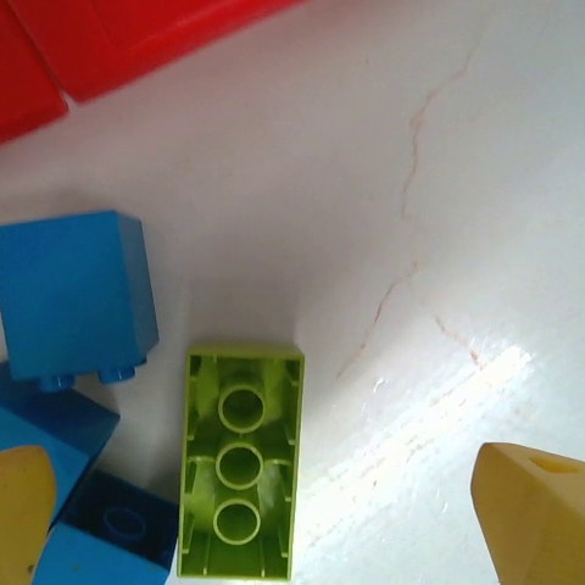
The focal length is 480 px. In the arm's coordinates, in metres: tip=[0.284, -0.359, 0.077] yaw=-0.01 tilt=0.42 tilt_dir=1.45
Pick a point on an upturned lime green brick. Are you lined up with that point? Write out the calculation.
Upturned lime green brick: pixel (239, 461)
Spot straight below the gripper: (255, 417)
Offset right in the image ≈ -0.004 m
Offset up in the image ≈ -0.014 m
Image right, in the arm's axes = (cos(yaw), sin(yaw)) = (cos(-0.01), sin(-0.01)) = (1.000, -0.010)
Image up, in the arm's axes = (-sin(yaw), cos(yaw)) = (0.010, 1.000)
Move = offset right × image right + offset up × image up = -0.004 × (1.000, -0.010) + (-0.014) × (0.010, 1.000) = (-0.004, -0.014) m
Goal = tip + move = (0.284, -0.359) + (-0.004, -0.014) = (0.280, -0.373) m
Distance to move = √((-0.004)² + (-0.014)²) = 0.015 m
Lined up (within 0.02 m)? 0.015 < 0.02, so yes
